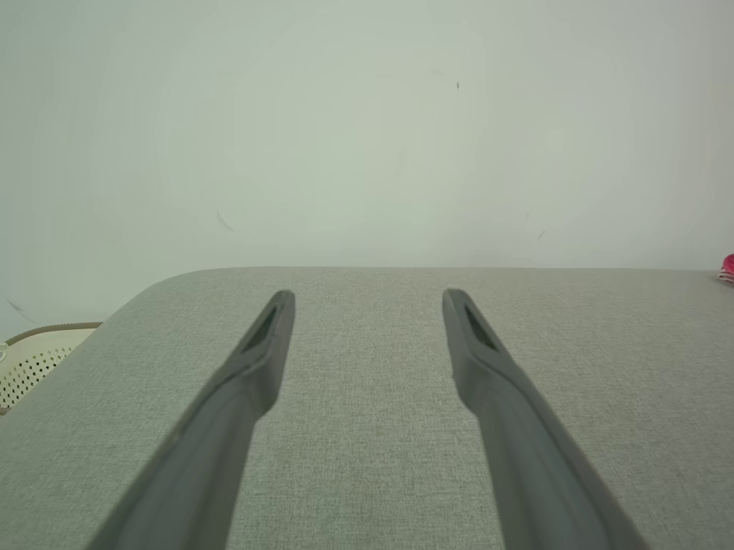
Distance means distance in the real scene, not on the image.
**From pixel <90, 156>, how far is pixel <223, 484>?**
0.717 meters

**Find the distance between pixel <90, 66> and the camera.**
0.539 meters

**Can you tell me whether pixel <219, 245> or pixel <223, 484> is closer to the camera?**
pixel <223, 484>

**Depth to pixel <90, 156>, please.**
0.589 meters

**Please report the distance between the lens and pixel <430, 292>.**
0.430 meters

